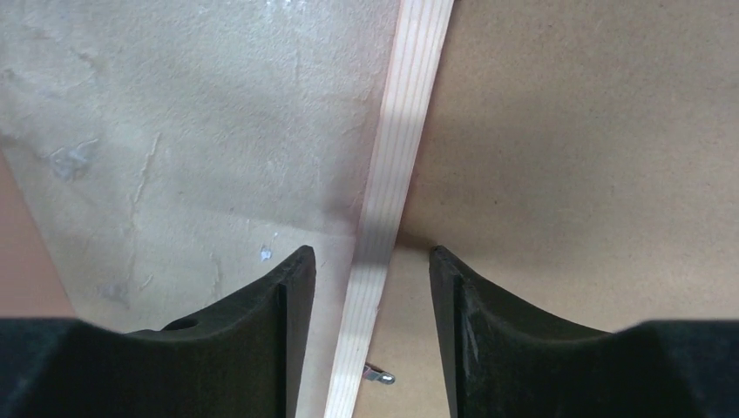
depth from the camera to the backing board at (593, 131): 5.4 in
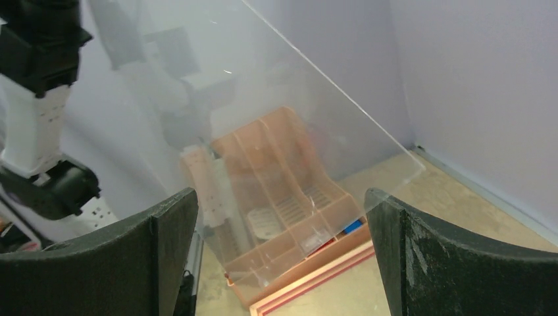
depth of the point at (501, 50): 18.9 in
